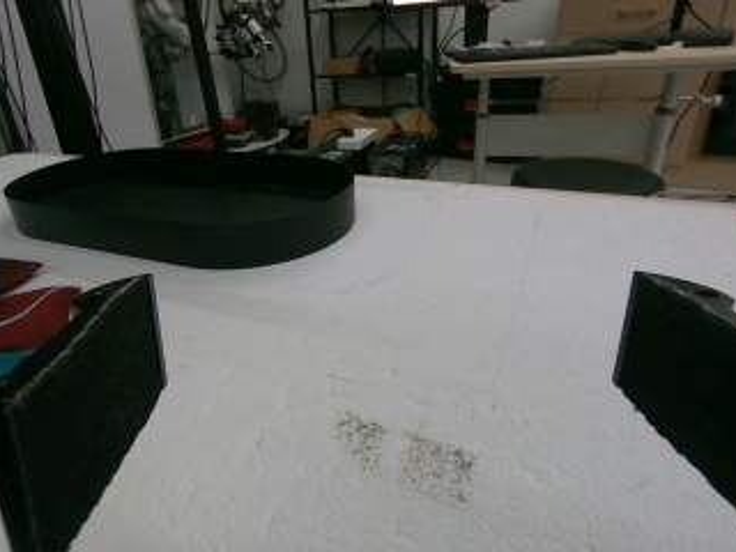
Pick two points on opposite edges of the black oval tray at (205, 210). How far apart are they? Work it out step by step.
Real size ≈ 25.4 cm
Edges: (7, 201), (352, 215)
Size in pixels = √((352 - 7)² + (215 - 201)²) = 345 px
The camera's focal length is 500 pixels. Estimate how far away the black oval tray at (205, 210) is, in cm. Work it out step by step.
Distance = focal length · real size / size in pixels = 500 · 25.4 / 345 = 36.8 cm
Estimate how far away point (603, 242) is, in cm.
30.6
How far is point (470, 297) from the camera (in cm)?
25.9
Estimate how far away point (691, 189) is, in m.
2.134
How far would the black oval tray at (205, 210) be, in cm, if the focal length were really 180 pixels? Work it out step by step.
Distance = focal length · real size / size in pixels = 180 · 25.4 / 345 = 13.3 cm
